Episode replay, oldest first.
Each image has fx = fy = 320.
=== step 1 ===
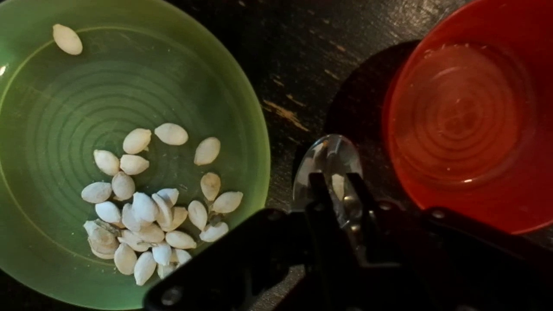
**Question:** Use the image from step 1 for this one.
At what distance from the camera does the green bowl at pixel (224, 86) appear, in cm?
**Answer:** 19.0 cm.

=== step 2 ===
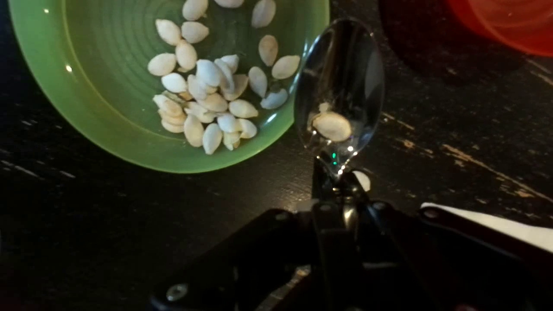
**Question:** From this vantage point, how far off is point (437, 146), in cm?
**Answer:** 22.6 cm.

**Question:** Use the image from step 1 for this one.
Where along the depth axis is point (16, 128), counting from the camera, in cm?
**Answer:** 18.9 cm.

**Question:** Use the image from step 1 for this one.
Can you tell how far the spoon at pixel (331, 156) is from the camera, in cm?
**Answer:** 17.6 cm.

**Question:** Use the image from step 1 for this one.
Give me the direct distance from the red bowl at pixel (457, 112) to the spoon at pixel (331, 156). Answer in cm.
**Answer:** 8.6 cm.

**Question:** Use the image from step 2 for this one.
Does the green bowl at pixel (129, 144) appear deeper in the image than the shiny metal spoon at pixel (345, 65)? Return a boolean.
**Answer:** True

